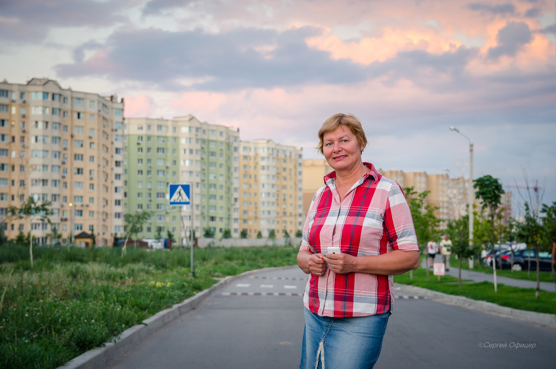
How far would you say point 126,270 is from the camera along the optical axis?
17.2 metres

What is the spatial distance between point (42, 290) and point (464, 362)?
8526 millimetres

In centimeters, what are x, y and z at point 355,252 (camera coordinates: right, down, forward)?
(42, 37, 284)

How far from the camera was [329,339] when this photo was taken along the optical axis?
2.93m

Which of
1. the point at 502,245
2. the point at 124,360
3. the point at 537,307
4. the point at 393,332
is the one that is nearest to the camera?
the point at 124,360

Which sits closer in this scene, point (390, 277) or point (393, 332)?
point (390, 277)

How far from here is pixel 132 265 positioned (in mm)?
19625

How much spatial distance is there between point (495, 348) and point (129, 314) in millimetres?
5688

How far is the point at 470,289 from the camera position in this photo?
16984 millimetres

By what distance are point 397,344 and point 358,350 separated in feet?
18.3

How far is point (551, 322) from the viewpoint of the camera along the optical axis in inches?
412

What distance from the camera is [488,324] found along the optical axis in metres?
10.3

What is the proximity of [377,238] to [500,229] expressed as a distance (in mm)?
29335

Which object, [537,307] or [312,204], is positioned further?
[537,307]

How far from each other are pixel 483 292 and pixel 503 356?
882 cm

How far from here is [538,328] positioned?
9.85 m

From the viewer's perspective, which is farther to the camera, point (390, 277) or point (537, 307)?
point (537, 307)

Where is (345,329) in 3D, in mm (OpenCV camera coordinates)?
(370, 791, 2867)

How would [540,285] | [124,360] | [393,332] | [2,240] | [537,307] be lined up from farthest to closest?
[2,240] → [540,285] → [537,307] → [393,332] → [124,360]

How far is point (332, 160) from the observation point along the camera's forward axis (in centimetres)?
317

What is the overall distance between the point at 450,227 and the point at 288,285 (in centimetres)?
1430

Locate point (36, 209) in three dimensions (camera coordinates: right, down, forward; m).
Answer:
(-12.15, 1.27, 26.52)

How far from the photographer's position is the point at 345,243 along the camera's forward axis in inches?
113
